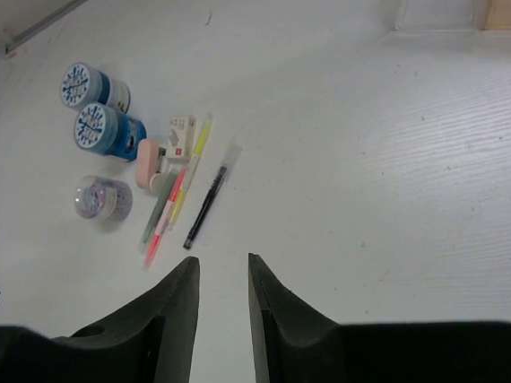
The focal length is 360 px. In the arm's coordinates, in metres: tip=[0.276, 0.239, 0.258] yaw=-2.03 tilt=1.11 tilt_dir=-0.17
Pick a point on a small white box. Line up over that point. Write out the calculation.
Small white box: pixel (183, 125)
Spot straight below the gripper: (351, 269)
Gap right in the image ≈ -0.187 m
Gap up in the image ≈ 0.183 m
Image right, in the arm's axes = (cos(yaw), sin(yaw)) = (cos(-2.03), sin(-2.03)) = (-0.443, -0.896)
Image up, in the arm's axes = (-sin(yaw), cos(yaw)) = (0.896, -0.443)
Move = gap right × image right + gap up × image up = -0.187 × (-0.443, -0.896) + 0.183 × (0.896, -0.443) = (0.247, 0.086) m
New position = tip + move = (0.276, 0.239) + (0.247, 0.086) = (0.523, 0.325) m
Length of the move = √(0.247² + 0.086²) = 0.262 m
Already lined up (within 0.02 m)? 0.262 ≥ 0.02, so no
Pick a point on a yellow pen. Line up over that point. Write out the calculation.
Yellow pen: pixel (204, 132)
Spot straight below the gripper: (351, 269)
Gap right in the image ≈ -0.163 m
Gap up in the image ≈ 0.172 m
Image right, in the arm's axes = (cos(yaw), sin(yaw)) = (cos(-2.03), sin(-2.03)) = (-0.443, -0.896)
Image up, in the arm's axes = (-sin(yaw), cos(yaw)) = (0.896, -0.443)
Move = gap right × image right + gap up × image up = -0.163 × (-0.443, -0.896) + 0.172 × (0.896, -0.443) = (0.226, 0.070) m
New position = tip + move = (0.276, 0.239) + (0.226, 0.070) = (0.502, 0.309) m
Length of the move = √(0.226² + 0.070²) = 0.237 m
Already lined up (within 0.02 m)? 0.237 ≥ 0.02, so no
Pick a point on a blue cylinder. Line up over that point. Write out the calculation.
Blue cylinder: pixel (105, 132)
Spot straight below the gripper: (351, 269)
Gap right in the image ≈ -0.267 m
Gap up in the image ≈ 0.172 m
Image right, in the arm's axes = (cos(yaw), sin(yaw)) = (cos(-2.03), sin(-2.03)) = (-0.443, -0.896)
Image up, in the arm's axes = (-sin(yaw), cos(yaw)) = (0.896, -0.443)
Move = gap right × image right + gap up × image up = -0.267 × (-0.443, -0.896) + 0.172 × (0.896, -0.443) = (0.272, 0.163) m
New position = tip + move = (0.276, 0.239) + (0.272, 0.163) = (0.548, 0.402) m
Length of the move = √(0.272² + 0.163²) = 0.317 m
Already lined up (within 0.02 m)? 0.317 ≥ 0.02, so no
